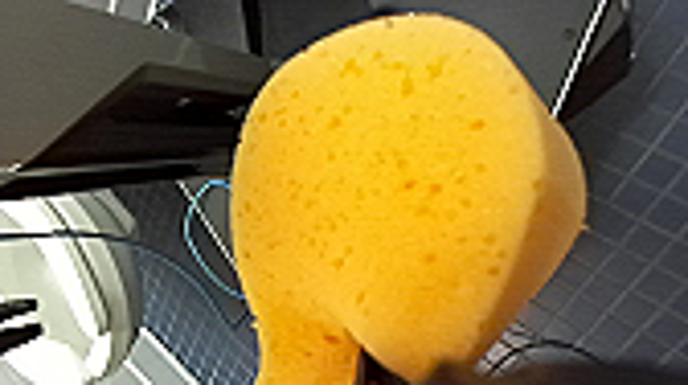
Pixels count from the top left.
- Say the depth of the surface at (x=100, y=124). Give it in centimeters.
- 17.9 centimeters.
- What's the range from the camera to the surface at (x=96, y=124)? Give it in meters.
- 0.177 meters.
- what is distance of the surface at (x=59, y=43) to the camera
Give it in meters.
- 0.156 meters.
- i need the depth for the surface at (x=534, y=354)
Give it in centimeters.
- 67.3 centimeters.
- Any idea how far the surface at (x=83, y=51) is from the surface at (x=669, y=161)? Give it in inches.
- 29.4 inches.
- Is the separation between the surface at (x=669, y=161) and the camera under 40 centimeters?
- No.
